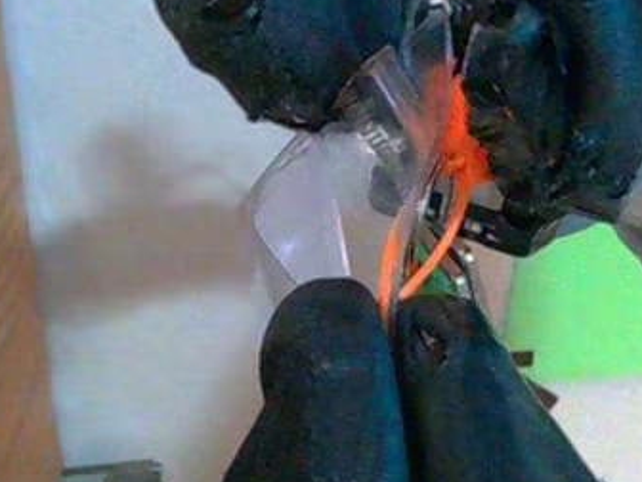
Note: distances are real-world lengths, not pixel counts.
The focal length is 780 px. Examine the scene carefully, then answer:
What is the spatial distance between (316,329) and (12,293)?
0.45m

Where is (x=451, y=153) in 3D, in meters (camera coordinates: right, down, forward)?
(0.022, -0.014, 0.129)

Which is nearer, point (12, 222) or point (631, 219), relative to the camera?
point (631, 219)

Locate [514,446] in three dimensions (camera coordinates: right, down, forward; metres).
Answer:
(0.016, 0.017, 0.065)

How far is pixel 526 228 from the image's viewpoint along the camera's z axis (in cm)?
15.1

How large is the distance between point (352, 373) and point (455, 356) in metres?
0.01

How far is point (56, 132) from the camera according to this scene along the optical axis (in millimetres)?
537

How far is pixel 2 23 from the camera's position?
500 mm

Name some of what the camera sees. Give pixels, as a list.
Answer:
- clear hook (342, 194)

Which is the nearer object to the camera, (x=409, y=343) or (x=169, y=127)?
(x=409, y=343)

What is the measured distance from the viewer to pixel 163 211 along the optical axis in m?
0.58

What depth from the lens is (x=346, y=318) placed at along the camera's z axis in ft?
0.27

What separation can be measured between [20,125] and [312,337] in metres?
0.50

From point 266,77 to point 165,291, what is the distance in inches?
19.38

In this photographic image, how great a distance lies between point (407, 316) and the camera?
0.284 ft

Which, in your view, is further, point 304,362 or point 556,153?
point 556,153

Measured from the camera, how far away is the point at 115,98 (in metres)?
0.54

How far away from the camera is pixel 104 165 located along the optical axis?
55.4 centimetres
